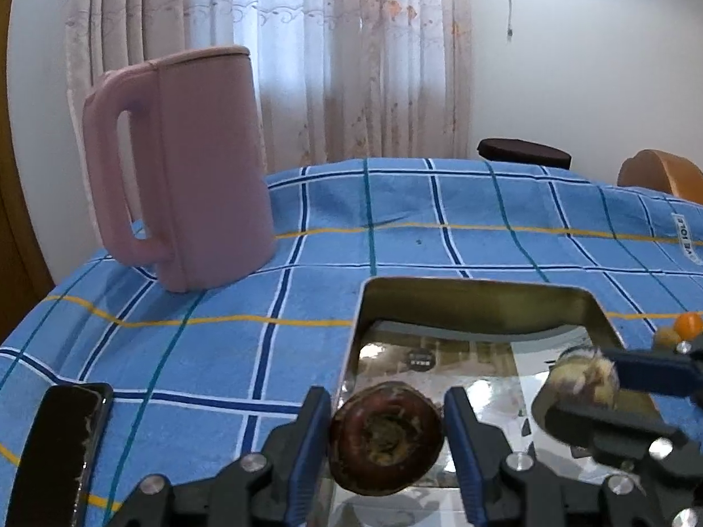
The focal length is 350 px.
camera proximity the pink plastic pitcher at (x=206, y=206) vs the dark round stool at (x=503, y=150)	the pink plastic pitcher
